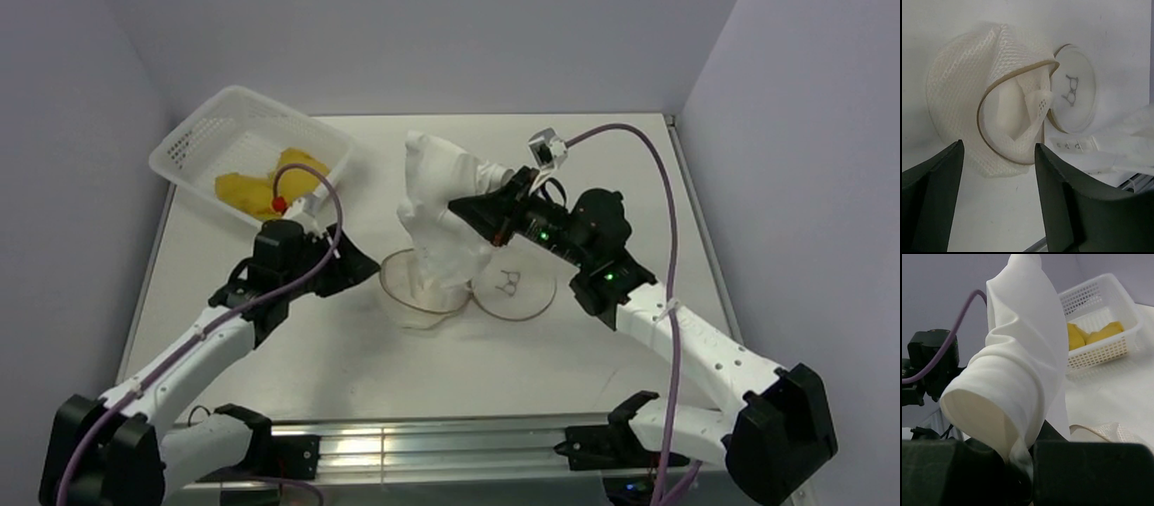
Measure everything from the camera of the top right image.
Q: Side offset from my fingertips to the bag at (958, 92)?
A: 5.3 cm to the left
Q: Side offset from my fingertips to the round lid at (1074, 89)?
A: 12.8 cm to the right
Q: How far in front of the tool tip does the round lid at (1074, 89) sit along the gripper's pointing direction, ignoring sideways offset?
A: around 22.1 cm
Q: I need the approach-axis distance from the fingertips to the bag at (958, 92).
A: around 10.7 cm
